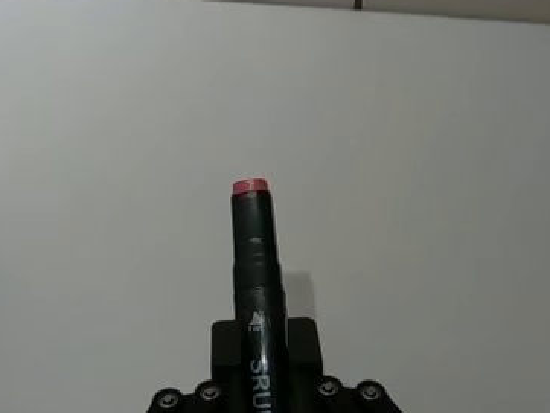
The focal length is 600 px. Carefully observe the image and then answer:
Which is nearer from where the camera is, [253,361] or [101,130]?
[253,361]

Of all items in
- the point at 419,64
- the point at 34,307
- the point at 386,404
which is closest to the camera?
the point at 386,404

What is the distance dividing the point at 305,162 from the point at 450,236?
0.08 meters

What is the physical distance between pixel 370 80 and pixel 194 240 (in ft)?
0.47

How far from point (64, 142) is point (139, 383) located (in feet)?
0.47

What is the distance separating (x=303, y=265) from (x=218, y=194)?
58 millimetres

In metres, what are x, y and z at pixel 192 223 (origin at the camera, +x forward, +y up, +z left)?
(0.292, -0.008, 0.040)

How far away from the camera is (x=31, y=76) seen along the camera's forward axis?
35.5cm

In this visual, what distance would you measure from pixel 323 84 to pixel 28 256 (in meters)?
0.18

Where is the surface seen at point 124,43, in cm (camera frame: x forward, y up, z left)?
(36.9, 10.3, 9.5)

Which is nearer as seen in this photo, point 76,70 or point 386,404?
point 386,404

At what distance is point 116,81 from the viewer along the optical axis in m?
0.35

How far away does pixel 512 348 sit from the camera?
0.839ft

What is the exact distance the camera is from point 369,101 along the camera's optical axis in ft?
1.10

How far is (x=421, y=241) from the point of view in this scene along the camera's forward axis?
285mm

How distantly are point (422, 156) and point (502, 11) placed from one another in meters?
0.13

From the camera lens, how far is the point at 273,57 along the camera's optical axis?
0.36m

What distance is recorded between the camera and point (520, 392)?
246 millimetres

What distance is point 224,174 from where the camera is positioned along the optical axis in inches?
12.16

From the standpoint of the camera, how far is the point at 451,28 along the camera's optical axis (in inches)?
14.51

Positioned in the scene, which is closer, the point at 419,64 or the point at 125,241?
the point at 125,241

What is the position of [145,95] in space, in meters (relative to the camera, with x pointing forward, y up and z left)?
(0.343, 0.065, 0.075)

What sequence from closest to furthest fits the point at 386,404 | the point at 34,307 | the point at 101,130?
the point at 386,404 < the point at 34,307 < the point at 101,130
